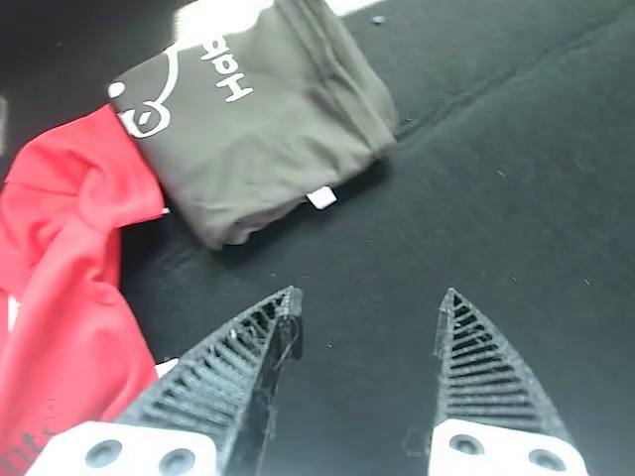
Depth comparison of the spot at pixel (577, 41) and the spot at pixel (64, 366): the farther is the spot at pixel (577, 41).
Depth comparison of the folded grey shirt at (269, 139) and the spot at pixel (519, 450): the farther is the folded grey shirt at (269, 139).
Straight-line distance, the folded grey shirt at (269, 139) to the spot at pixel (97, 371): 19.4cm.
